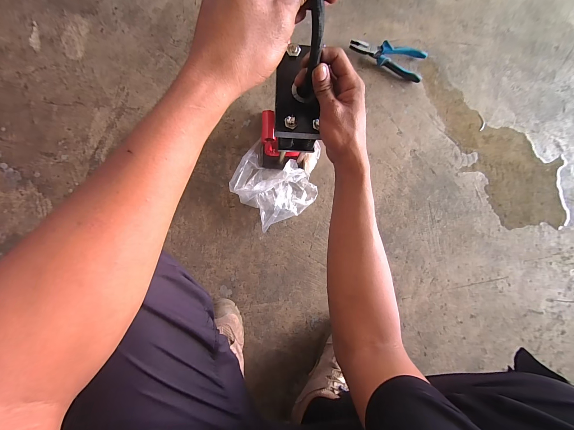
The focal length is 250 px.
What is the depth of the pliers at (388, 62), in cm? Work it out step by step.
Edge pixels: (352, 39), (422, 59)
Real size across the line of sight ≈ 18.2 cm
Apparent size = √((422 - 352)² + (59 - 39)²) = 73 px
Depth = focal length · real size / apparent size = 250 · 18.2 / 73 = 62.3 cm
